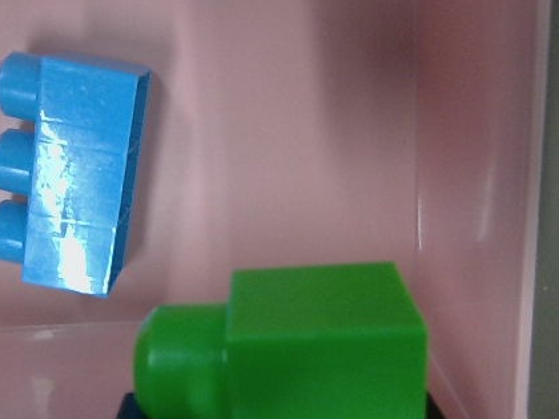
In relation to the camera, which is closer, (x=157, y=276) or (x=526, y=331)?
(x=526, y=331)

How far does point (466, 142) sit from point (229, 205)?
4.04 inches

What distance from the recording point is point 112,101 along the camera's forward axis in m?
0.23

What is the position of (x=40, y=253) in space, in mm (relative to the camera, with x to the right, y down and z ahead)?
(-97, 18, 244)

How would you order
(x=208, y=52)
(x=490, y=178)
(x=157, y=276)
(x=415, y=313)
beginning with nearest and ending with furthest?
1. (x=415, y=313)
2. (x=490, y=178)
3. (x=208, y=52)
4. (x=157, y=276)

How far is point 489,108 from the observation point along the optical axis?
8.06 inches

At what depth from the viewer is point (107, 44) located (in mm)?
249

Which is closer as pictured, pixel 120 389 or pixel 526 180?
pixel 526 180

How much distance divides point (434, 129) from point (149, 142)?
11.8 cm

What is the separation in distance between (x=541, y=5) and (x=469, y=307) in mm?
109

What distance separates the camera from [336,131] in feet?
0.86

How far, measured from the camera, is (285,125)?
0.26m

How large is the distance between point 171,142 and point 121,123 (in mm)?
35

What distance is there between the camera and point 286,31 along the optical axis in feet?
0.82

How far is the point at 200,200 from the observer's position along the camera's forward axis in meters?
0.27

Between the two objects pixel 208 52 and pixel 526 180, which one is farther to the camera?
pixel 208 52

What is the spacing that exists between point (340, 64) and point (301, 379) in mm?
168

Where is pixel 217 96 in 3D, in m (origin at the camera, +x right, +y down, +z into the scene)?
(-0.026, -0.048, 0.257)

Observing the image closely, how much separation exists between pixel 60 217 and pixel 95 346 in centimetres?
7.0

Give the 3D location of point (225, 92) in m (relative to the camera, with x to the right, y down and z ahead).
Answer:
(-0.023, -0.049, 0.256)

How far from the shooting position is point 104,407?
242 mm

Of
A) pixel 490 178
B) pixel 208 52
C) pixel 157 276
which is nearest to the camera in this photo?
pixel 490 178

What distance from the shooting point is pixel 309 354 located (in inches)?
4.54
